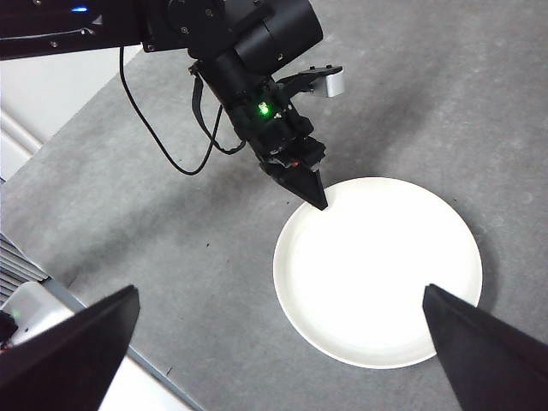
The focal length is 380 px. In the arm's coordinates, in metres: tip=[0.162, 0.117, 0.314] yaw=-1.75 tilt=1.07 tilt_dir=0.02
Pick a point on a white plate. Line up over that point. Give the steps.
White plate: at (377, 270)
Going straight down, the gripper lands: below the image
Error right in the image ≈ 0.012 m
Error up in the image ≈ 0.152 m
Image right, in the arm's axes = (cos(yaw), sin(yaw)) = (cos(-1.75), sin(-1.75)) = (-0.178, -0.984)
Image up, in the arm's axes = (-sin(yaw), cos(yaw)) = (0.984, -0.178)
Move = error right * image right + error up * image up = 0.012 * (-0.178, -0.984) + 0.152 * (0.984, -0.178) = (0.147, -0.039) m
New position = tip + move = (0.162, 0.117) + (0.147, -0.039) = (0.309, 0.078) m
Distance to move = sqrt(0.147^2 + (-0.039)^2) = 0.152 m
Already lined up (within 0.02 m)? 0.152 >= 0.02, so no
